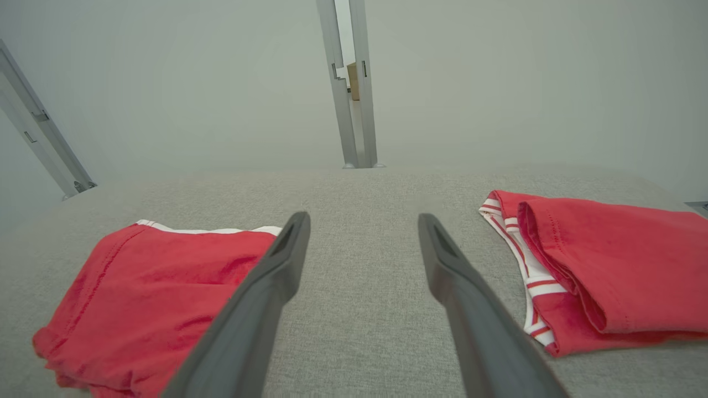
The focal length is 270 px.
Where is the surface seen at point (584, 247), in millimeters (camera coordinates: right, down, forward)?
(193, 41, 220)

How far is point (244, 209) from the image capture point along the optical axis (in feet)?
1.24

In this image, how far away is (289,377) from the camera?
19.0 centimetres

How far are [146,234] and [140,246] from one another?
2.0 centimetres

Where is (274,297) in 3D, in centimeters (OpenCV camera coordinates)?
(-2.1, 2.7, 7.4)

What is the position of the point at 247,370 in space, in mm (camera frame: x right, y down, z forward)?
(-22, 36, 56)

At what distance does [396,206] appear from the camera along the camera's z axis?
340mm

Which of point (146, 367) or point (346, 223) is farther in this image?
point (346, 223)

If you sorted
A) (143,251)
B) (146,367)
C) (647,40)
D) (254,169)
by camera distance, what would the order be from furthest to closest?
(254,169) > (647,40) > (143,251) > (146,367)

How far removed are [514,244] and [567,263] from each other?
0.182ft

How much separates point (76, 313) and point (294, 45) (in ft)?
2.10

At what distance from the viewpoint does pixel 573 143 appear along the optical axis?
66.5cm

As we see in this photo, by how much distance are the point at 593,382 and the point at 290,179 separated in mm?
412

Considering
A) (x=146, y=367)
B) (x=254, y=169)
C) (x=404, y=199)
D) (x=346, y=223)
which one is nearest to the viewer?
(x=146, y=367)

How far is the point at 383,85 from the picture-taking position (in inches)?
25.84

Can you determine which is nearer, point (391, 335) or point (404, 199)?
point (391, 335)

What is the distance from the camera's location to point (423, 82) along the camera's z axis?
25.07 inches

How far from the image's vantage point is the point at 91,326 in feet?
0.62

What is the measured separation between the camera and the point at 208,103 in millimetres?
755

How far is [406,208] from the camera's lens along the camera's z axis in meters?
0.34

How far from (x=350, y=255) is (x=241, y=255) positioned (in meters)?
0.10

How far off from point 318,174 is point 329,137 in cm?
33.1

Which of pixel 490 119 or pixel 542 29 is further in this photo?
pixel 490 119
